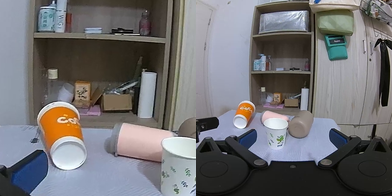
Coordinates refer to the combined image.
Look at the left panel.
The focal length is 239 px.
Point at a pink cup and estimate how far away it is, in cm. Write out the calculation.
Location: (141, 146)
Edge pixels: (138, 159), (144, 126)
Span in the image = √((144 − 138)² + (159 − 126)²) = 34 px
Real span ≈ 6.2 cm
Distance from the camera = focal length × real span / span in the image = 239 × 6.2 / 34 = 43.6 cm
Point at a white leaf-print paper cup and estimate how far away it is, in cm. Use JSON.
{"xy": [181, 169], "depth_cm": 29.9}
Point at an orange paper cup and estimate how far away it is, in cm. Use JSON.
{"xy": [63, 136], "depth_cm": 37.5}
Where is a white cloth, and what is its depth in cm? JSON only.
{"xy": [106, 181], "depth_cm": 35.9}
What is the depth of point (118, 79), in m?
1.084
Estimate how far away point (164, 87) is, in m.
0.850
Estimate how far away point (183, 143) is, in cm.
34.6
